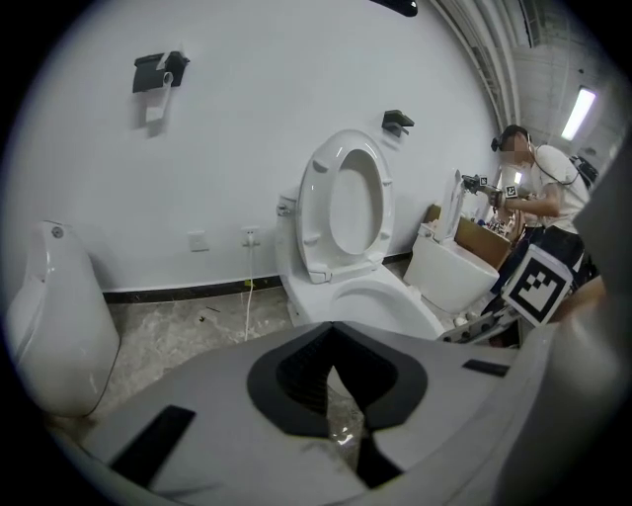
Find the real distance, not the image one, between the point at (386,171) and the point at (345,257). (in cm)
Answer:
approximately 31.9 centimeters
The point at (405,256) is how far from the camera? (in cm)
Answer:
approximately 145.1 centimeters
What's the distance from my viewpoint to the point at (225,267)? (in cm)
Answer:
approximately 67.7 centimeters
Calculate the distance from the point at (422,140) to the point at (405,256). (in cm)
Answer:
approximately 107.4 centimeters
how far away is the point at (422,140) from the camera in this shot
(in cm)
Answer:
approximately 80.8 centimeters
